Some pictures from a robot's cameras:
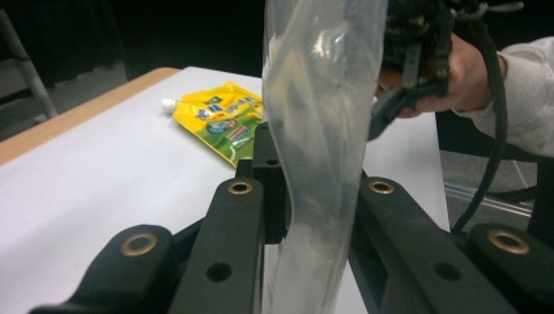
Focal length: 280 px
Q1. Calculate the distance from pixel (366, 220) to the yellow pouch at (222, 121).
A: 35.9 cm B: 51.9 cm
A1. A

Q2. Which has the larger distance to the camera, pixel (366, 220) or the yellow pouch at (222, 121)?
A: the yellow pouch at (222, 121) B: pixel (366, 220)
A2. A

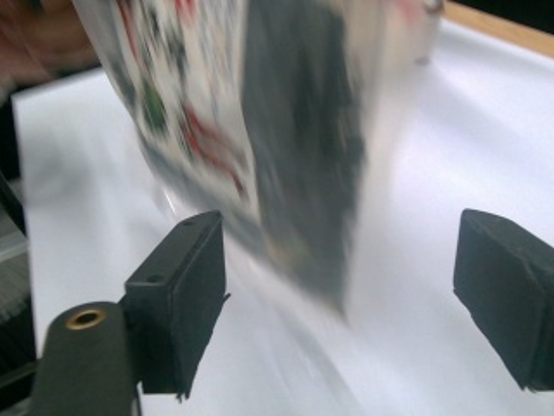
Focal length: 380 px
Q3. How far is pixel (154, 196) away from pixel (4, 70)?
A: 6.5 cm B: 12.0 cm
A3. B

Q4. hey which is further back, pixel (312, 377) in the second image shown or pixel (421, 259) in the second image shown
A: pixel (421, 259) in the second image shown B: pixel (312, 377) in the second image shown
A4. A

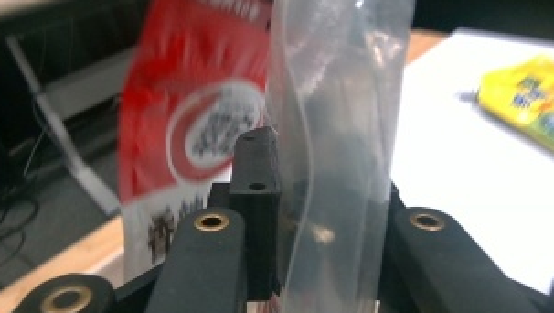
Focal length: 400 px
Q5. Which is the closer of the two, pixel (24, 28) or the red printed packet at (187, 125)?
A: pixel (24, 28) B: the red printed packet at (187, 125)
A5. B

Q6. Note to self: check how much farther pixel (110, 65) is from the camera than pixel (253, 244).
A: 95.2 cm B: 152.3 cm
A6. B

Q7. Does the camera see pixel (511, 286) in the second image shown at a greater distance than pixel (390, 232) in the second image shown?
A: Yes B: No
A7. B

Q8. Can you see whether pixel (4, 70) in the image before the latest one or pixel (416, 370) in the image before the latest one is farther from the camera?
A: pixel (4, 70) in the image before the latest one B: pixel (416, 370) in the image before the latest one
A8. A

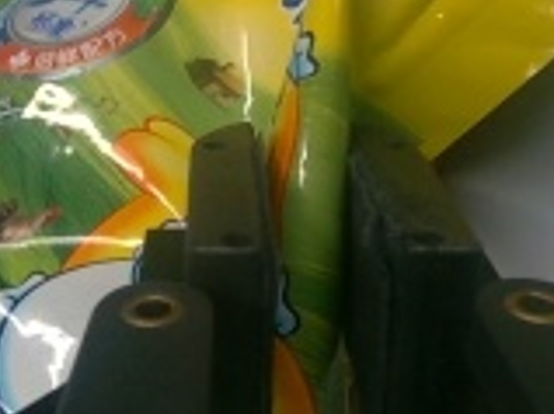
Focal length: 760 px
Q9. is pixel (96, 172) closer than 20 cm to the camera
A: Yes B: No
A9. A

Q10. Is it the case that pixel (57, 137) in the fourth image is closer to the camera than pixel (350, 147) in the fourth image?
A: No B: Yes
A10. A

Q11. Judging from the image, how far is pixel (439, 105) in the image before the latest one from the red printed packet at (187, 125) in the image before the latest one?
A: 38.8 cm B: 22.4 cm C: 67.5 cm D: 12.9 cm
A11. A

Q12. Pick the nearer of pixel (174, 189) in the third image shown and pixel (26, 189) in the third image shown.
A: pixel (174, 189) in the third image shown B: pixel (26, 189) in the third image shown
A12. A

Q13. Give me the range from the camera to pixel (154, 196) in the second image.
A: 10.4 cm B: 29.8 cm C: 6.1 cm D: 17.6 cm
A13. B

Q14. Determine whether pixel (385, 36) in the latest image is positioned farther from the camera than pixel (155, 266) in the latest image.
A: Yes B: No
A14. A

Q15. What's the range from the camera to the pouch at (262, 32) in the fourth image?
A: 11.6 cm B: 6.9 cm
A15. A

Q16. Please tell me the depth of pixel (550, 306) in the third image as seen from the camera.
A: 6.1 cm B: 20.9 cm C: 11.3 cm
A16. A

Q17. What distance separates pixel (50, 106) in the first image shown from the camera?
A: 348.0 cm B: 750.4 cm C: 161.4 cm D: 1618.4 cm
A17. C

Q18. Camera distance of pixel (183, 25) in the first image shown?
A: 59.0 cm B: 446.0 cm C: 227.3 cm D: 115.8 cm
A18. D

